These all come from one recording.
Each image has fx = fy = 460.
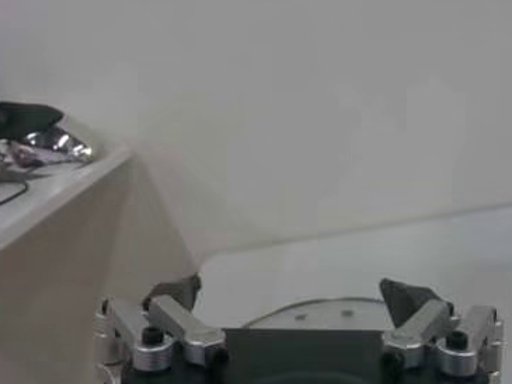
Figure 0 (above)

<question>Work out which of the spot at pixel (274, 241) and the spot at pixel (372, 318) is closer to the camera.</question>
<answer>the spot at pixel (372, 318)</answer>
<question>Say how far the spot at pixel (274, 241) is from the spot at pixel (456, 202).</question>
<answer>286 millimetres</answer>
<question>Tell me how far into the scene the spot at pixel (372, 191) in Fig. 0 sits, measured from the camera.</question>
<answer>695 millimetres</answer>
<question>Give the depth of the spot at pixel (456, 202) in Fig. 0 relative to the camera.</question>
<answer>680 millimetres</answer>
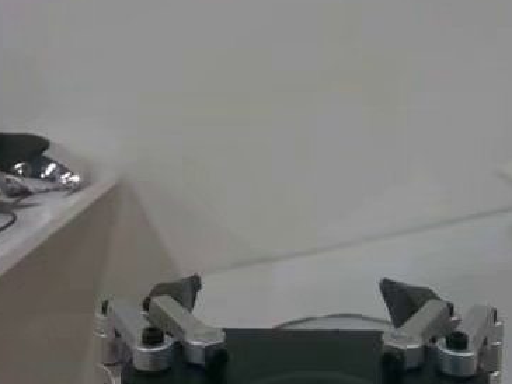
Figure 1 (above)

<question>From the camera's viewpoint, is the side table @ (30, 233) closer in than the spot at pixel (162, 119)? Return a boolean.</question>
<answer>true</answer>
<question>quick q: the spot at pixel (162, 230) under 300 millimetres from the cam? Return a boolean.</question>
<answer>false</answer>
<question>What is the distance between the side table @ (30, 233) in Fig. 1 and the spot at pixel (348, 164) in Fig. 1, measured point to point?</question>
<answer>432 millimetres</answer>
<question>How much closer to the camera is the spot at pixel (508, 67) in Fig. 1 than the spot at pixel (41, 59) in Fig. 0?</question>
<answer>99 millimetres</answer>
